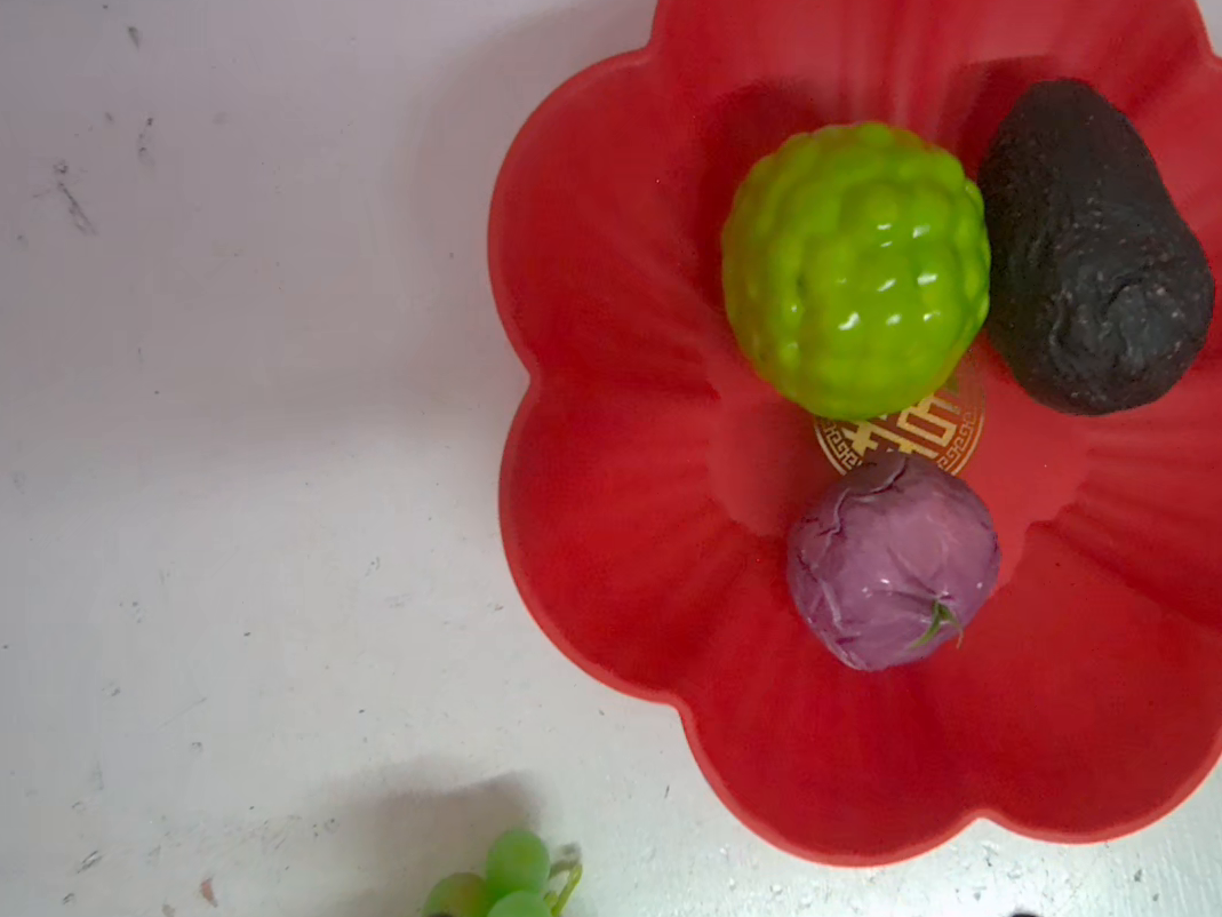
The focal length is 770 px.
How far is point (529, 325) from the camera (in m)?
0.203
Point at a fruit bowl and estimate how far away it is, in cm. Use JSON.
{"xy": [1184, 515], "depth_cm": 25.2}
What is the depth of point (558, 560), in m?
0.206
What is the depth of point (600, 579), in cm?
21.4
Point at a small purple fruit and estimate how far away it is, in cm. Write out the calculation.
Pixel: (895, 543)
Edges: (812, 631), (973, 492)
Apparent span = sqrt((973 - 812)^2 + (631 - 492)^2) = 213 px
Physical span ≈ 5.8 cm
Depth = focal length * physical span / apparent span = 770 * 5.8 / 213 = 21.0 cm
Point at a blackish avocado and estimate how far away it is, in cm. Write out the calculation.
Pixel: (1101, 271)
Edges: (1002, 123), (1154, 399)
Apparent span = sqrt((1154 - 1002)^2 + (399 - 123)^2) = 315 px
Physical span ≈ 8.9 cm
Depth = focal length * physical span / apparent span = 770 * 8.9 / 315 = 21.8 cm
